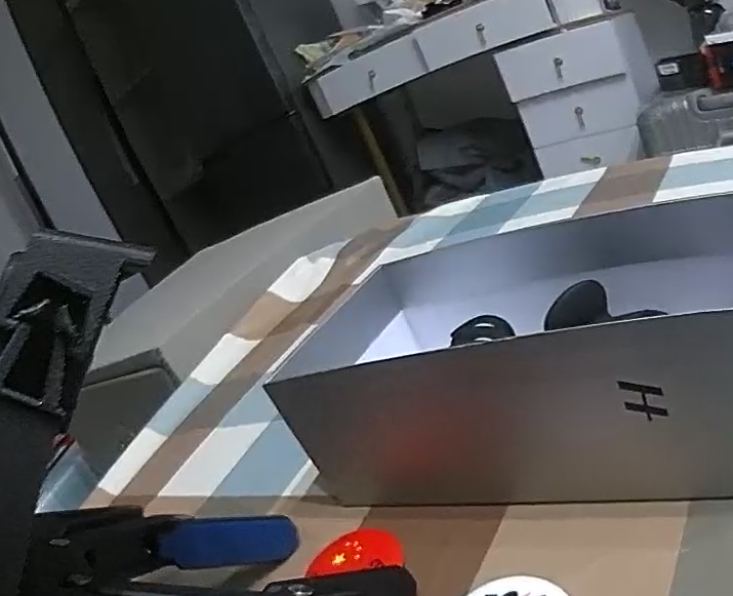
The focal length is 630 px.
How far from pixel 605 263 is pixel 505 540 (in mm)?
121

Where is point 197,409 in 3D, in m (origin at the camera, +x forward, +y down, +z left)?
(0.476, 0.079, 0.133)

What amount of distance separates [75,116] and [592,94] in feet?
7.416

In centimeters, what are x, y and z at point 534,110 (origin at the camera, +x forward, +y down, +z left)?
(169.9, -54.6, -43.6)

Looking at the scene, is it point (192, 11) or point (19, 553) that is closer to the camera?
point (19, 553)

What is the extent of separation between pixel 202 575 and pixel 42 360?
16.2 cm

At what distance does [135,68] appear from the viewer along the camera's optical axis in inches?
91.57

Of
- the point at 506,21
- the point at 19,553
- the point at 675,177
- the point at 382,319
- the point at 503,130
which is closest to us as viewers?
the point at 19,553

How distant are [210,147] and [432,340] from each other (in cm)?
220.5

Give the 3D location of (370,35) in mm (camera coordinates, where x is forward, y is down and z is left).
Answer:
(1853, -817, 33)

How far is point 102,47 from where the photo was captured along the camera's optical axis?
239.5 centimetres

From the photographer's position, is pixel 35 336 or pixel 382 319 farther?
pixel 382 319

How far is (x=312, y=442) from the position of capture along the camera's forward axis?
0.242 m

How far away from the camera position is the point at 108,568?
185 millimetres

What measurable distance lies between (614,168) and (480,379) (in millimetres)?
424

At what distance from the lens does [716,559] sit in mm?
141

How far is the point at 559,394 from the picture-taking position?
17.1 centimetres

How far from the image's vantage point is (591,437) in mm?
173

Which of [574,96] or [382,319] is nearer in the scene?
[382,319]

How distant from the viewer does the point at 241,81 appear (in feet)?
6.851

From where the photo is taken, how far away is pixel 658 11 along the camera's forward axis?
1.704 m

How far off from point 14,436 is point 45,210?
136.13 inches

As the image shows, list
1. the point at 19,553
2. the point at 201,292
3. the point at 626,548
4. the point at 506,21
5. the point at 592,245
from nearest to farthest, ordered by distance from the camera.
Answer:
the point at 19,553 < the point at 626,548 < the point at 592,245 < the point at 201,292 < the point at 506,21
